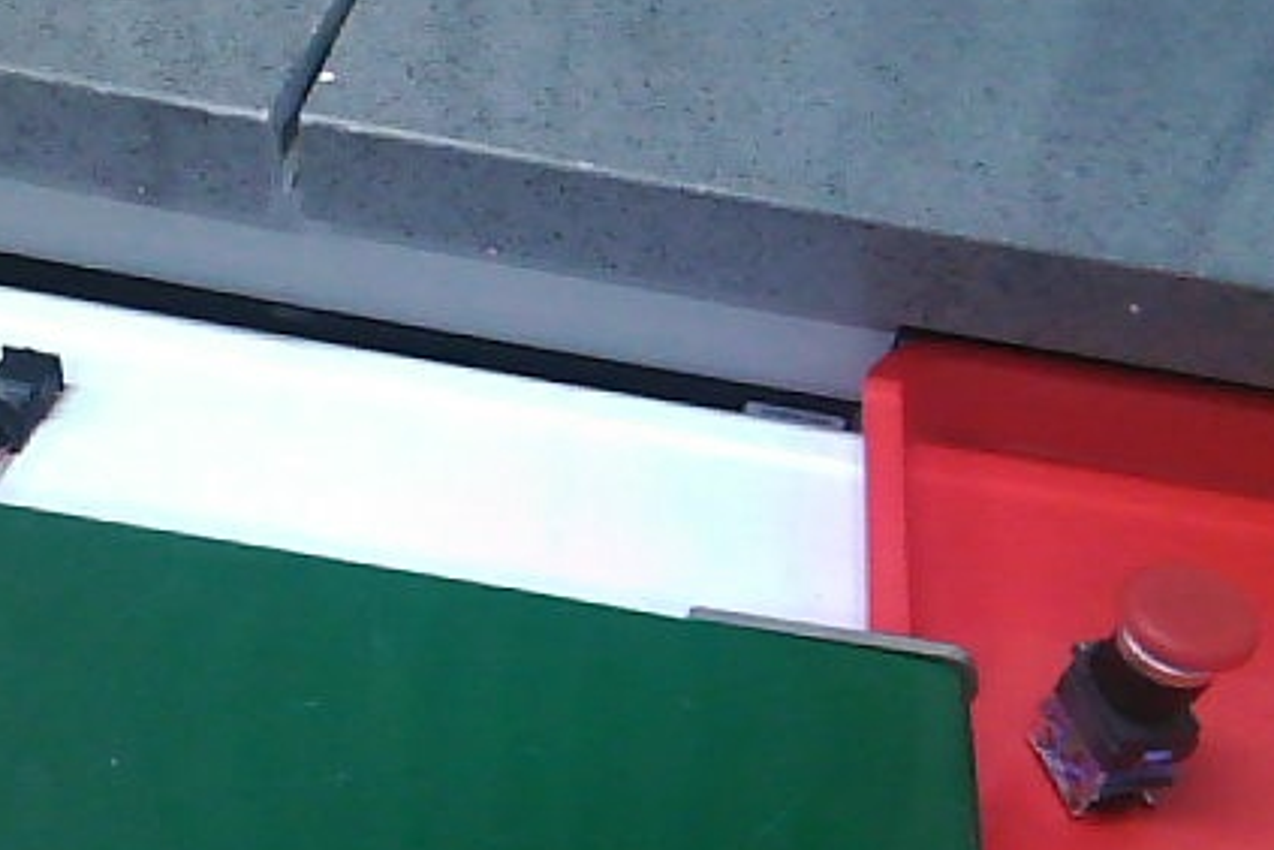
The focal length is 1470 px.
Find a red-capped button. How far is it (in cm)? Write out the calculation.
Location: (1191, 628)
Endpoints: (1121, 622), (1257, 622)
Span in pixels = 1257 - 1121 = 136 px
Physical span ≈ 3.5 cm
Distance = focal length × physical span / span in pixels = 1470 × 3.5 / 136 = 37.8 cm
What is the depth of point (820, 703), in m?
0.37
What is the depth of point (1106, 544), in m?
0.52
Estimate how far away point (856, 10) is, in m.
0.57
